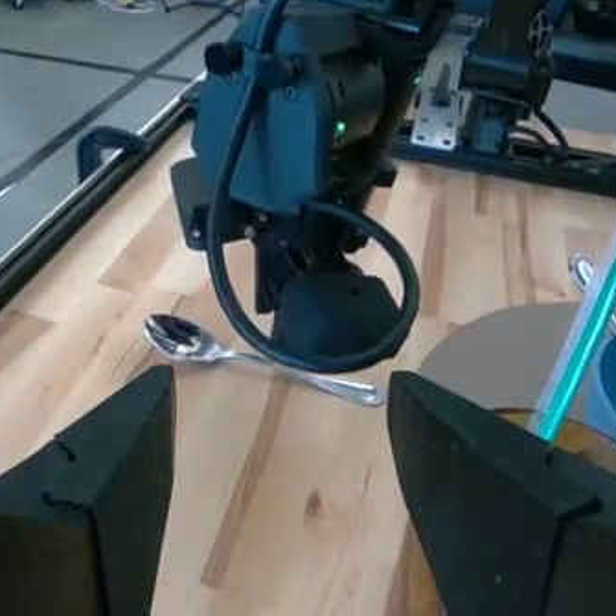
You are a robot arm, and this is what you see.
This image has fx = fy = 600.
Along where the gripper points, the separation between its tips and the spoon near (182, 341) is 11.9 in.
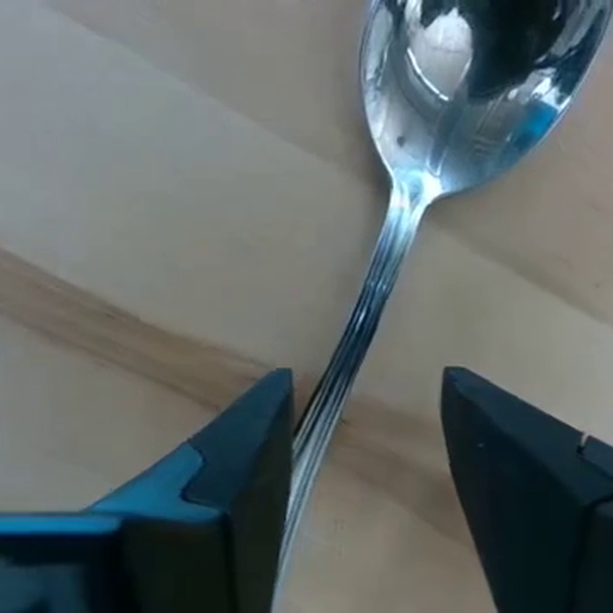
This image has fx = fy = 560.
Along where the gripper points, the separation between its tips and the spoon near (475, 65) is 0.4 in.
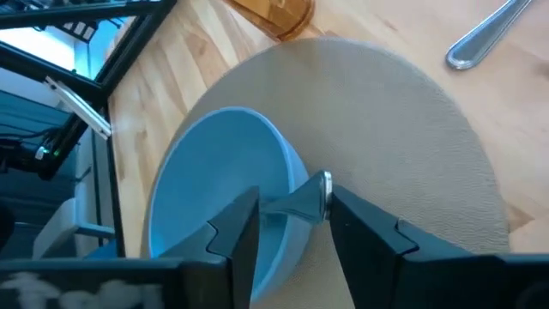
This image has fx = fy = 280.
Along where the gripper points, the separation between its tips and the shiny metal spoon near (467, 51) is 4.3 in.
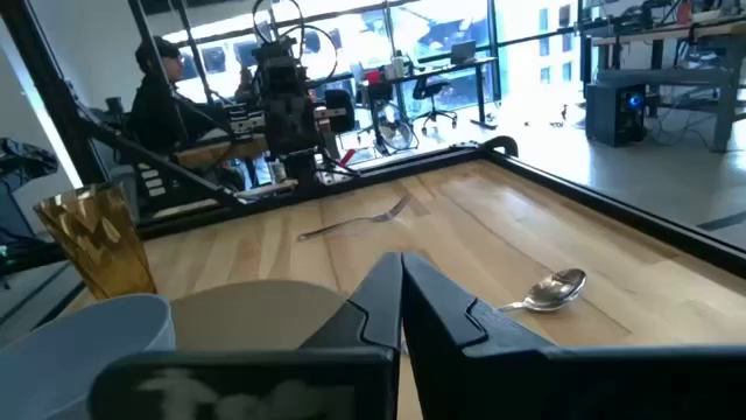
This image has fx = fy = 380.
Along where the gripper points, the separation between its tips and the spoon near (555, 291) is 7.7 in.
